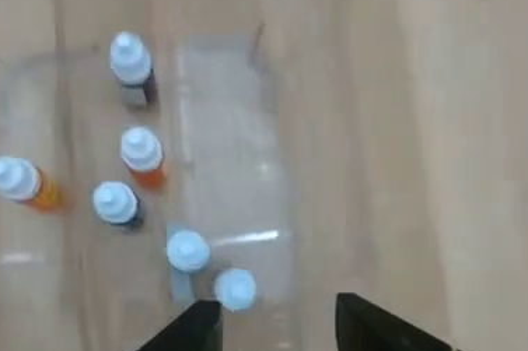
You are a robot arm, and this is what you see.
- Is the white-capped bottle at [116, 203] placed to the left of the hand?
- yes
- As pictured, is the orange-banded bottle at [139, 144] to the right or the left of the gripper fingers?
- left
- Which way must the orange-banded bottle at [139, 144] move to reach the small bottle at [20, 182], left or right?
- left
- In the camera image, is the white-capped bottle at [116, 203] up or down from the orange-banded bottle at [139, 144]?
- down
